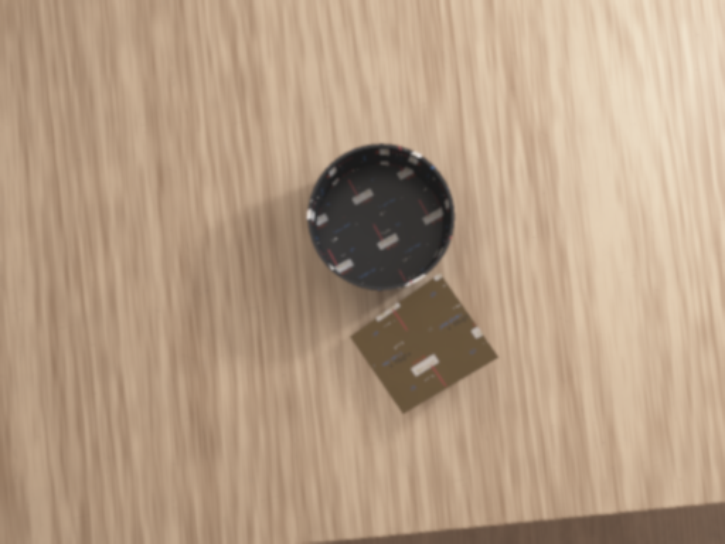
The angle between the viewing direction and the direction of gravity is 4 degrees.
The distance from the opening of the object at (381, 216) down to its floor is 7 cm.
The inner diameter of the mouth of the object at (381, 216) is 13 cm.
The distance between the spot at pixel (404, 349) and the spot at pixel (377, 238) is 12 cm.
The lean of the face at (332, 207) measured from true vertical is 89 degrees.
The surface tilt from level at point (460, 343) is 38 degrees.
